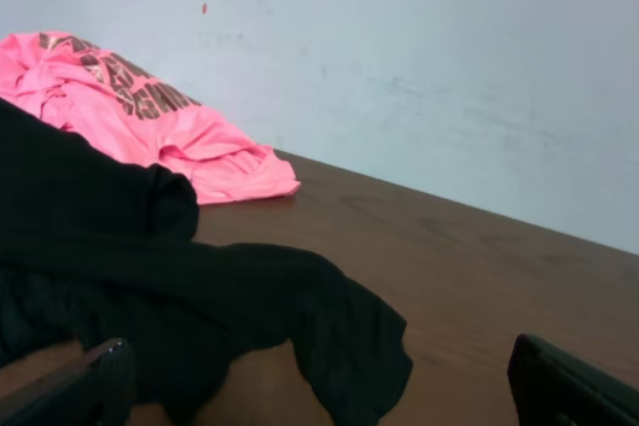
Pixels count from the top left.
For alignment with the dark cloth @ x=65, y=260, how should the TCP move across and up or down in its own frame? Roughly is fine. Move 15cm left and 5cm down.
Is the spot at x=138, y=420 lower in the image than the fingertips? Yes.
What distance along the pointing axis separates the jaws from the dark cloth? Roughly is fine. I'd say 12cm.
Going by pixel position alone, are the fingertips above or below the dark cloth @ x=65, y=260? In the shot, the fingertips are below the dark cloth @ x=65, y=260.
